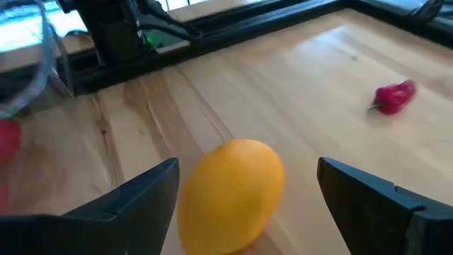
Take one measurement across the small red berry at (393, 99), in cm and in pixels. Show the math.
True size ≈ 2.7 cm
Edge pixels: (390, 85), (397, 112)
Size in the image = sqrt((397 - 390)^2 + (112 - 85)^2) = 28 px
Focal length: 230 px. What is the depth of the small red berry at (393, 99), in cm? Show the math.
Distance = focal length * true size / size in the image = 230 * 2.7 / 28 = 22.2 cm
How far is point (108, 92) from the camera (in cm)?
27.2
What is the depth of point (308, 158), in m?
0.196
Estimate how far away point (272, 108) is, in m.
0.240
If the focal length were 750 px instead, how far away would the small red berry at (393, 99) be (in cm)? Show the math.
Distance = focal length * true size / size in the image = 750 * 2.7 / 28 = 72.3 cm
